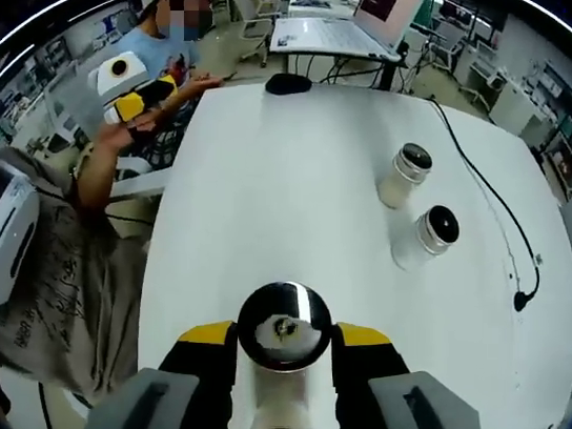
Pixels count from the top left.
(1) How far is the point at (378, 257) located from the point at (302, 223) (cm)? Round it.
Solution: Around 11 cm.
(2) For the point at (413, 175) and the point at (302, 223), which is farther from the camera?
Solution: The point at (302, 223).
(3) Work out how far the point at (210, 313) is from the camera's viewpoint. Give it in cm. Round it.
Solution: Around 22 cm.
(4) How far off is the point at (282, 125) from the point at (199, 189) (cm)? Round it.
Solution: Around 19 cm.
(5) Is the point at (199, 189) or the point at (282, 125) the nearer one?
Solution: The point at (199, 189).
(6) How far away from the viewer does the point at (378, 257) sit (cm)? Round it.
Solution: Around 26 cm.
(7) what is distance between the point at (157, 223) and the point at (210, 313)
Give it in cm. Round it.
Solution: Around 15 cm.
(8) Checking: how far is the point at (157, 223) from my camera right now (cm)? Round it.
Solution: Around 28 cm.
